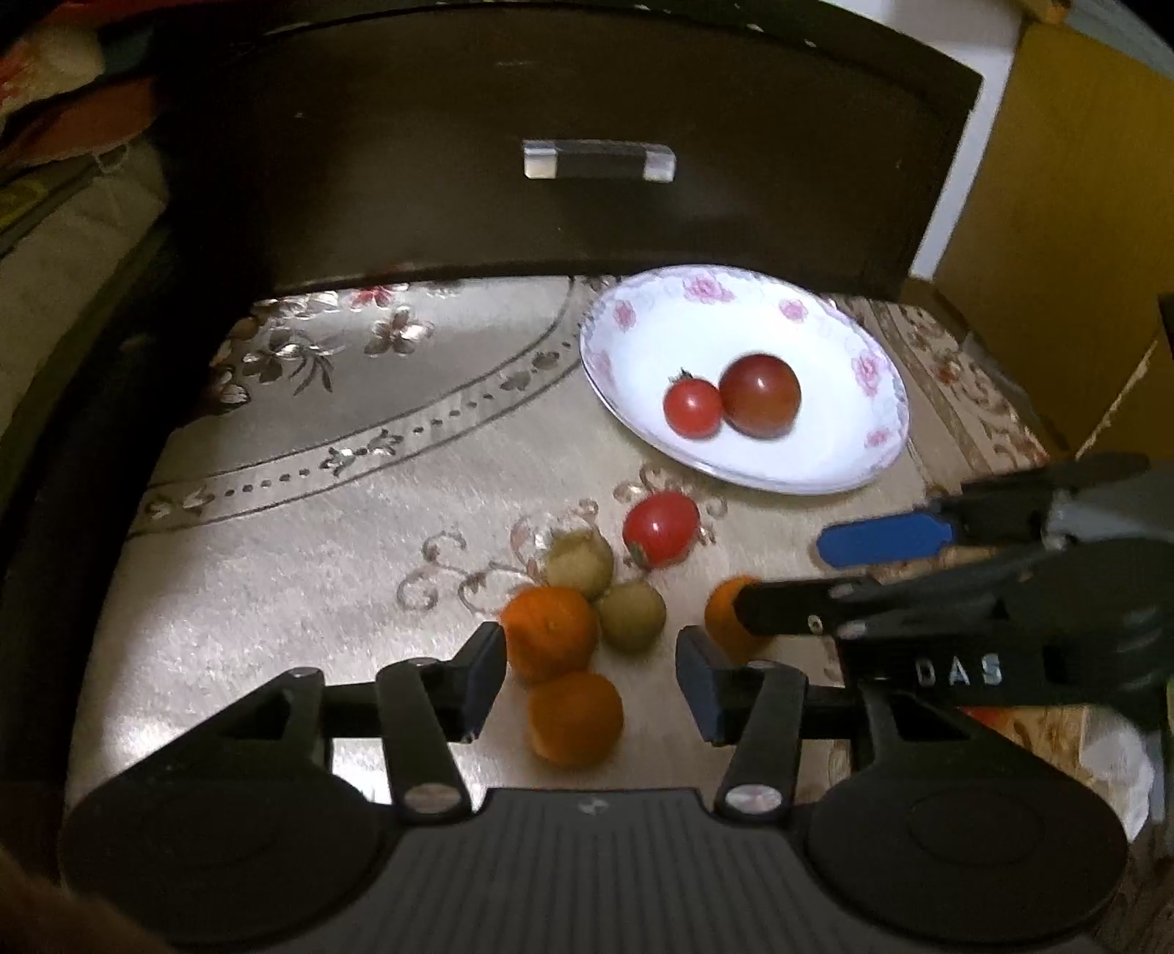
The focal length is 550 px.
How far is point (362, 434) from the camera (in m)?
0.255
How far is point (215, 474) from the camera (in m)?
0.229
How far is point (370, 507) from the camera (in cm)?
22.9
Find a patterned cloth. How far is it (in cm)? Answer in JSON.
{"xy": [331, 470], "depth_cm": 23.9}
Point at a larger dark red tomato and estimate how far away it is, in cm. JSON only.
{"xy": [760, 395], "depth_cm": 24.1}
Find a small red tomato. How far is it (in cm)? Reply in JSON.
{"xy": [692, 406], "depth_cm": 24.7}
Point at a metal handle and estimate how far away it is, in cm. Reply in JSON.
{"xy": [599, 160], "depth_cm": 26.7}
